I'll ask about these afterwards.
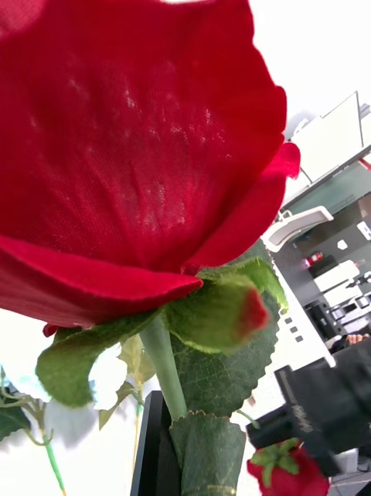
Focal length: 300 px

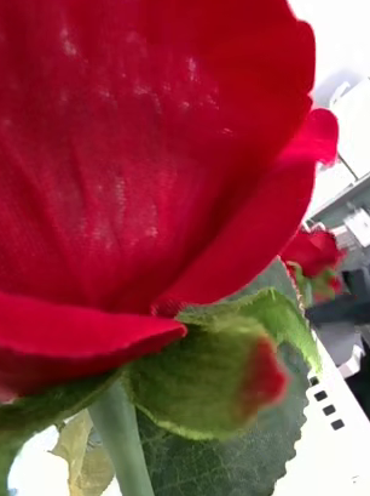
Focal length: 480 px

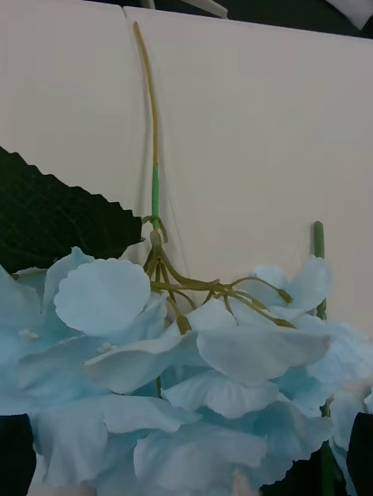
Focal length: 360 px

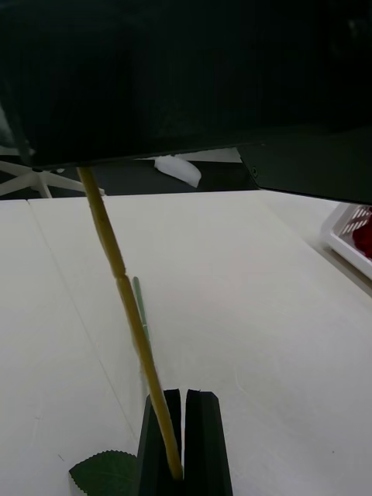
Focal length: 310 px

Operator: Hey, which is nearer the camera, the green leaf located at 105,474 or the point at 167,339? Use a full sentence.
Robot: Looking at the green leaf located at 105,474 and the point at 167,339, the camera sits closer to the green leaf located at 105,474.
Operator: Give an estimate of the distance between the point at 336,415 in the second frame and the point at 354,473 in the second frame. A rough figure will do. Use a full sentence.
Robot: distance from the point at 336,415 in the second frame to the point at 354,473 in the second frame is roughly 0.1 m
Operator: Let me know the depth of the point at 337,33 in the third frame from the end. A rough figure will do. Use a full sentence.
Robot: The camera is separated from the point at 337,33 in the third frame from the end by 2.8 m.
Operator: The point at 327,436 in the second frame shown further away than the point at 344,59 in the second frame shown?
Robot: no
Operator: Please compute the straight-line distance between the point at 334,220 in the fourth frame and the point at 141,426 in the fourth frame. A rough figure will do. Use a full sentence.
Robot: In the real scene, the point at 334,220 in the fourth frame and the point at 141,426 in the fourth frame are separated by 0.5 m, point to point.
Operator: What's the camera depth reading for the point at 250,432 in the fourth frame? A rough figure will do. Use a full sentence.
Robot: The camera is separated from the point at 250,432 in the fourth frame by 0.3 m.
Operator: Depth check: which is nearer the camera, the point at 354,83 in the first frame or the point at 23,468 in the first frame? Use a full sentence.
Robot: From the camera's viewpoint, the closer of the point at 354,83 in the first frame and the point at 23,468 in the first frame is the point at 23,468 in the first frame.
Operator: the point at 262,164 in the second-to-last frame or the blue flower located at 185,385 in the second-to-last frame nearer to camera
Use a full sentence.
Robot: Of the point at 262,164 in the second-to-last frame and the blue flower located at 185,385 in the second-to-last frame, the one in front from the camera's view is the blue flower located at 185,385 in the second-to-last frame.
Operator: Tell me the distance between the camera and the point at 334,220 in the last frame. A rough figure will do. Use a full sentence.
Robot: The camera sees the point at 334,220 in the last frame at a depth of 0.6 m.
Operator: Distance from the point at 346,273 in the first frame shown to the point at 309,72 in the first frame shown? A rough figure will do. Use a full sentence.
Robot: The straight-line distance between the point at 309,72 in the first frame shown and the point at 346,273 in the first frame shown is 2.1 m.
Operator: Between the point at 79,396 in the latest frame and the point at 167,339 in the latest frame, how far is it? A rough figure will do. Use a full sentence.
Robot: Measured point to point, the point at 167,339 in the latest frame and the point at 79,396 in the latest frame are 0.1 m apart.
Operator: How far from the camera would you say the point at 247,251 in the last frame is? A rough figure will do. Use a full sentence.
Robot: In camera coordinates, the point at 247,251 in the last frame has a depth of 0.5 m.
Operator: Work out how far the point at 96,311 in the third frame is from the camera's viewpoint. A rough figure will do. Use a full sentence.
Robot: The distance from the camera to the point at 96,311 in the third frame is 0.1 m.
